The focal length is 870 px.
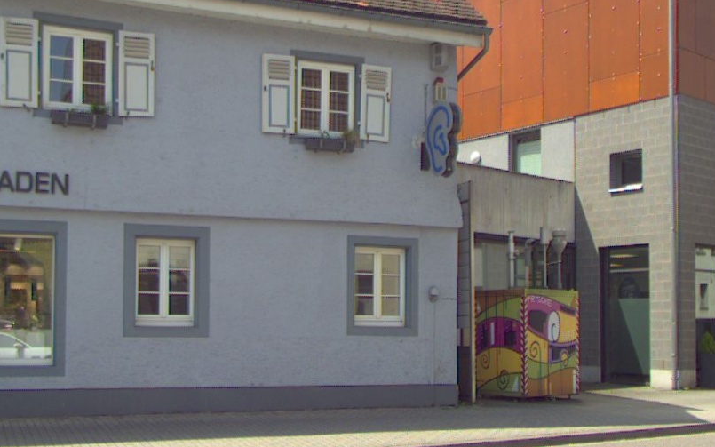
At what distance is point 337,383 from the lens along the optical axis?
522 inches

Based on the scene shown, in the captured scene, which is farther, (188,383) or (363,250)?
(363,250)

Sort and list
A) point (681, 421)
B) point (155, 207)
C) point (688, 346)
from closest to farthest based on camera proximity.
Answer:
point (155, 207) < point (681, 421) < point (688, 346)

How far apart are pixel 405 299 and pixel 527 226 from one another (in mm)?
6896

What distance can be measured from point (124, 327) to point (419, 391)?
188 inches

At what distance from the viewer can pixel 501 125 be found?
75.3ft

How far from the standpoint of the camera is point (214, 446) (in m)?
9.45

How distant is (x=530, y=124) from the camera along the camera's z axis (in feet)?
73.4

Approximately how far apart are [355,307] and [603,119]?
8475mm

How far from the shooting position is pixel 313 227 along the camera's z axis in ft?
43.8

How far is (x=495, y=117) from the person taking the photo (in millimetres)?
23062

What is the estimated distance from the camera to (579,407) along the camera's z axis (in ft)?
46.1

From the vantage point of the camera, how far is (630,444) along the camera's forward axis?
11183mm

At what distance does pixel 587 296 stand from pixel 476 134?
5.16 meters

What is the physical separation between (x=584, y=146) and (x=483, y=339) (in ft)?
22.9

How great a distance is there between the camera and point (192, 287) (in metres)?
12.6

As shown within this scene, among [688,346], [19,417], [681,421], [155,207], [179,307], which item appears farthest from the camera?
[688,346]

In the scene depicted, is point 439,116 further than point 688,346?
No

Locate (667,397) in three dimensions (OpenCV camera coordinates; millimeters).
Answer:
(5423, 2999, 16126)

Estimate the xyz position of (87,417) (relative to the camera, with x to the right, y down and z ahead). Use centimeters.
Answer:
(-360, 248, 1119)

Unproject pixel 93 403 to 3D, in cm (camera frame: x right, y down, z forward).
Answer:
(-368, 240, 1169)

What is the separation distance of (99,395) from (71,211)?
8.19ft

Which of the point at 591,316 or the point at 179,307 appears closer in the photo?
the point at 179,307
